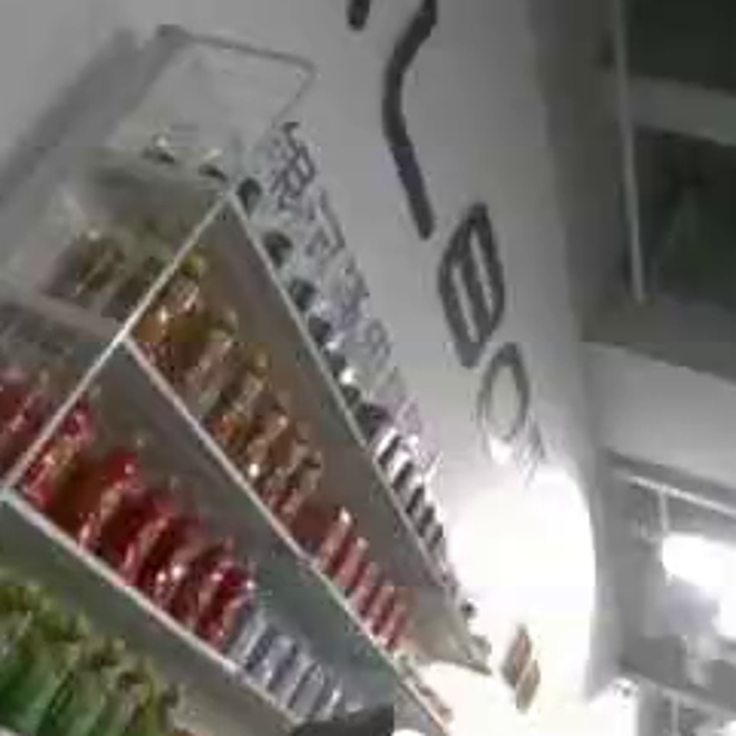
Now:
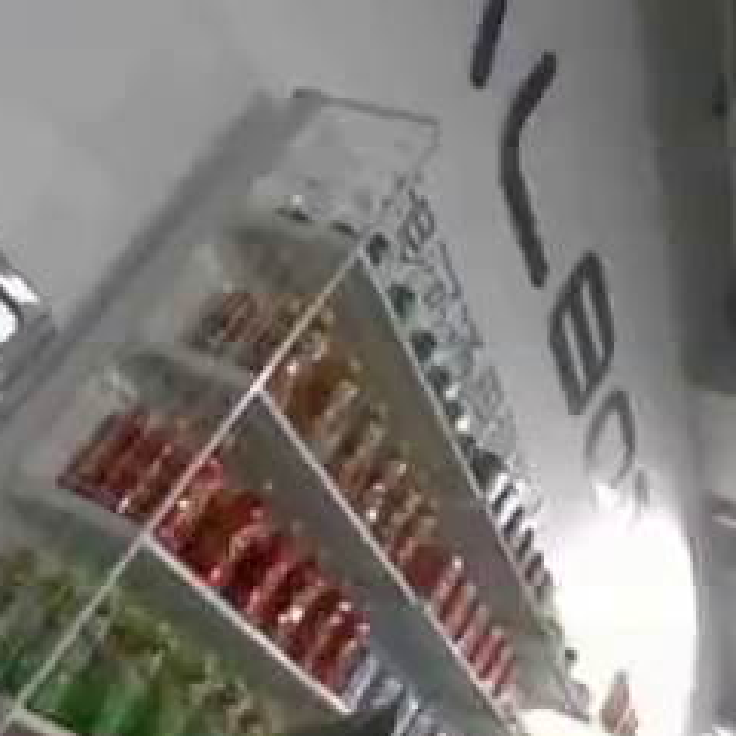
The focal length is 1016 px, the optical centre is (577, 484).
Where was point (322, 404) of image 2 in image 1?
[196, 355]
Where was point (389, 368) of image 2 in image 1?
[267, 319]
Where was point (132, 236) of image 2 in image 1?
out of view
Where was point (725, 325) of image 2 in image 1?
[617, 279]
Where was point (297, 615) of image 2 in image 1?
[177, 573]
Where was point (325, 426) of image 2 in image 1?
[200, 378]
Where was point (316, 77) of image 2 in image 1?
[181, 16]
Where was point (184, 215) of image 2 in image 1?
[39, 156]
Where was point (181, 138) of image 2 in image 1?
[33, 75]
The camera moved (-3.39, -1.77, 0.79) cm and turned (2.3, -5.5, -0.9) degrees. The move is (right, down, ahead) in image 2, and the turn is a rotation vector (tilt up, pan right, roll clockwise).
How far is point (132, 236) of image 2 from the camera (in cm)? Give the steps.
Match in image 1: out of view, so can't triangulate
Depth ≈ 166.7 cm
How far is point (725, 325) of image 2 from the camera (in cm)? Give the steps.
Match in image 1: (617, 279)
Lens distortion: small
Without the rotation = (617, 279) rotated by (-2.3, 5.5, 0.9) degrees = (718, 321)
Parallax in x = 718 − 725 = -7 px, too small to triangulate
Depth ≈ 514.3 cm
